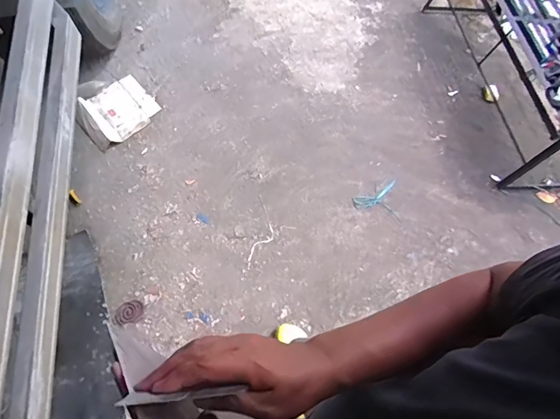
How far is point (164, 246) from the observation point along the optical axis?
166.7cm

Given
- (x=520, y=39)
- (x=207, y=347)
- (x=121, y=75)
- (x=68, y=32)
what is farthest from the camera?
(x=121, y=75)

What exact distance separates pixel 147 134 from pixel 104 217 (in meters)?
0.442

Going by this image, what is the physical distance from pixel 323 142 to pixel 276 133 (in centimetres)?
22.3

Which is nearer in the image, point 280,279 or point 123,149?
point 280,279

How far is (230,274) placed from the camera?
1.611m

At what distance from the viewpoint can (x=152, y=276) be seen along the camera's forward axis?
1613mm

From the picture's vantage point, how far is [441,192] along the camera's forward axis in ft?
5.940

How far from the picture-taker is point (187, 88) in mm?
2024

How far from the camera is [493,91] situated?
1960 millimetres

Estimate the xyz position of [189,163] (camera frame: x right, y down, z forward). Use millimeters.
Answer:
(-406, -205, 1834)

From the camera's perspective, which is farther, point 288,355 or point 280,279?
point 280,279

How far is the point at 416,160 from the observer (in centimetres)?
189.8

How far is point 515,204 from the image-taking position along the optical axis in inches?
70.45

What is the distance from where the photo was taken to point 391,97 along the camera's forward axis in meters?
2.108

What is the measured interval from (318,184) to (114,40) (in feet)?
4.116

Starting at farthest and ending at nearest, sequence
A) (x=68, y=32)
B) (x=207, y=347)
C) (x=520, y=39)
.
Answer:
(x=520, y=39)
(x=68, y=32)
(x=207, y=347)

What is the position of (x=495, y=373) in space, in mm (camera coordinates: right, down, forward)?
(140, 107, 275)

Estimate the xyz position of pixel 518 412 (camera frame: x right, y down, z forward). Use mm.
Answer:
(136, 116, 241)

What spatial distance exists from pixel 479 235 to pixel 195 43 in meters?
1.649

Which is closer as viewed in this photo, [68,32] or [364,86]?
[68,32]

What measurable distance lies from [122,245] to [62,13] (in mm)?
864

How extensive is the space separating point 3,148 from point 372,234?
1.304m
